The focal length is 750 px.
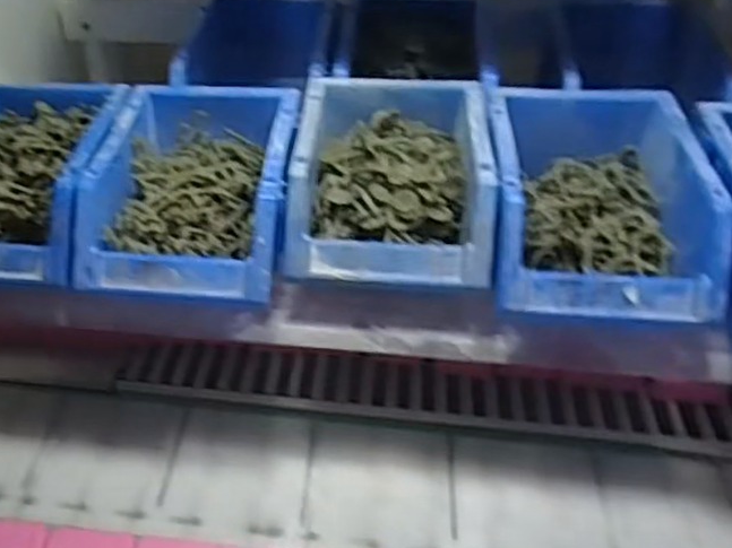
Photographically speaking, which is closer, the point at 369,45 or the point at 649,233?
the point at 649,233

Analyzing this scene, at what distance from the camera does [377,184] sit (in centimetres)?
49.4

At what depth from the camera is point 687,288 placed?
17.75 inches

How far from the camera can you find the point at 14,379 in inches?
21.69

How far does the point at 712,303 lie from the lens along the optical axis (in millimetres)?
449

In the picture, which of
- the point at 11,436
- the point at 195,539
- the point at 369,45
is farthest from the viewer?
the point at 369,45

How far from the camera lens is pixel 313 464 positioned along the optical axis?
504 millimetres

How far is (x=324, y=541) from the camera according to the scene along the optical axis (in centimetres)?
45.7

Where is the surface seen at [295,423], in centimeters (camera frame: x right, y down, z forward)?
(-5.3, 10.9, 53.2)

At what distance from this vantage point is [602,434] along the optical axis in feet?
1.83

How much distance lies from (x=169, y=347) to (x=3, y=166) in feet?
0.64

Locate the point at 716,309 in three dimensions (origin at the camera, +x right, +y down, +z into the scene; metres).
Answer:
(0.186, 0.022, 0.449)

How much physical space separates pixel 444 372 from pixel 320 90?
0.757 ft

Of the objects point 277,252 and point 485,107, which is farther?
point 485,107

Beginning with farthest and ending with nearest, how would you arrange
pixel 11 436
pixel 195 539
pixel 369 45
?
1. pixel 369 45
2. pixel 11 436
3. pixel 195 539

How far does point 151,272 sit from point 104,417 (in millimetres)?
146

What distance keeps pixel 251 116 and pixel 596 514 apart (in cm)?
35.4

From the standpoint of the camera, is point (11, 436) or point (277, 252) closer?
point (277, 252)

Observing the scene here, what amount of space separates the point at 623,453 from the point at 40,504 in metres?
0.40

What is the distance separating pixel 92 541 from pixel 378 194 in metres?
0.28

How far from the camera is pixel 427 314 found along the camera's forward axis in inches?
19.41

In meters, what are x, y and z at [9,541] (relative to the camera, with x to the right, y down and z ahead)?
(-0.222, 0.167, 0.425)

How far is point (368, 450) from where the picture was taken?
0.52 metres
